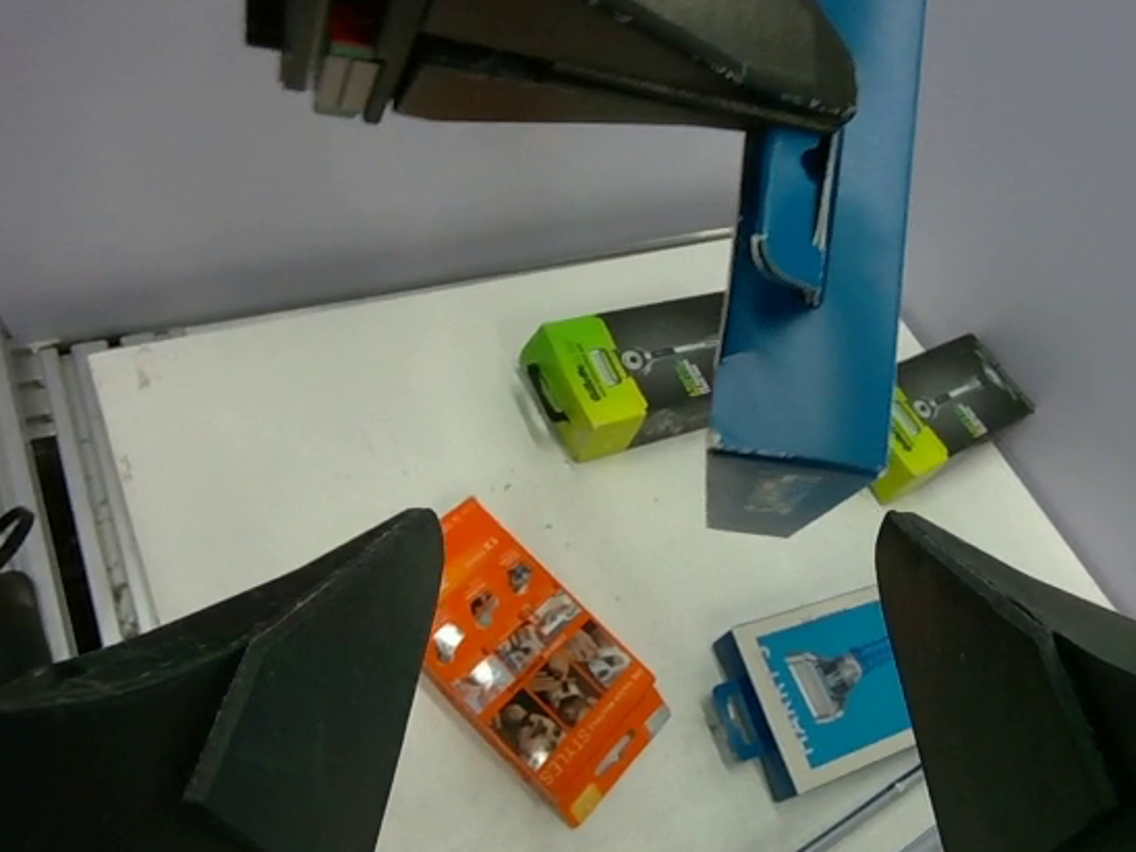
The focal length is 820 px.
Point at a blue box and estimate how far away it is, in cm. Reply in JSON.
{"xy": [803, 382], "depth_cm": 14.8}
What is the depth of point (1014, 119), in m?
0.699
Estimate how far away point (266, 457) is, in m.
0.550
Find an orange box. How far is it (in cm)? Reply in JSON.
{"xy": [523, 660], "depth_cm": 50.6}
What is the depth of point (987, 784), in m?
0.098
